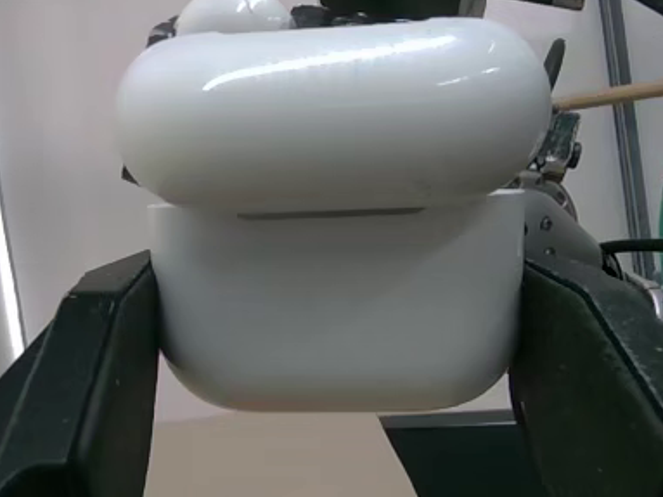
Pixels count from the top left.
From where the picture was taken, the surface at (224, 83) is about 7 centimetres away.
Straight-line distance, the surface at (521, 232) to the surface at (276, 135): 4 centimetres.
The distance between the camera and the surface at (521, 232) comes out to 9 centimetres.
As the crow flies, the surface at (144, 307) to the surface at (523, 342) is 5 centimetres.
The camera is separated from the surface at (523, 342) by 9 centimetres.
